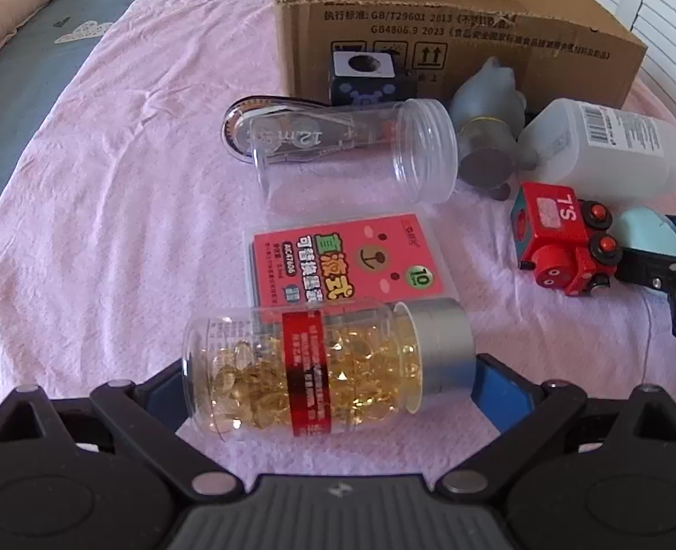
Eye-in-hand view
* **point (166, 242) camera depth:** 198 millimeters
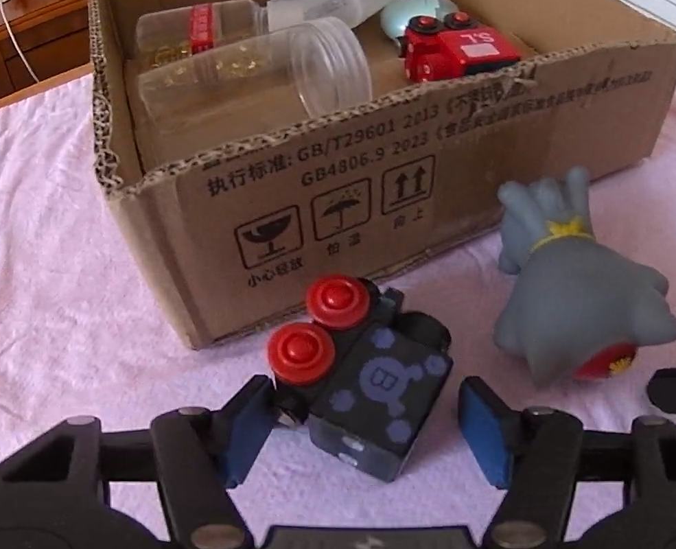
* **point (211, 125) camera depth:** 187 millimeters
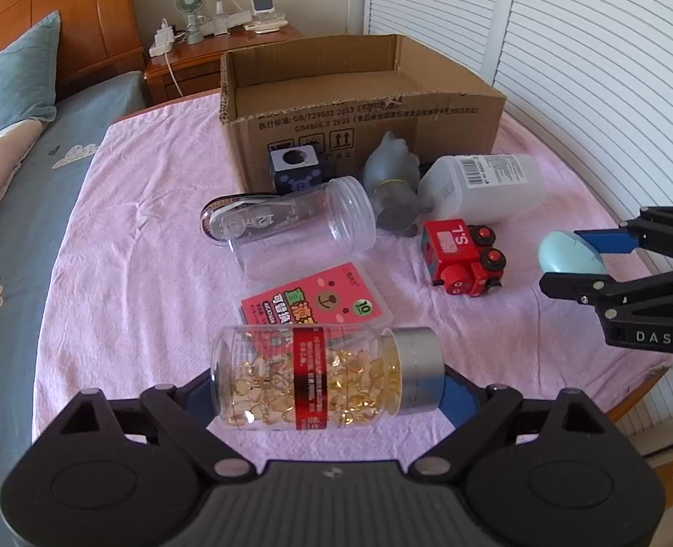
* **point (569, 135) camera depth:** 470 millimeters
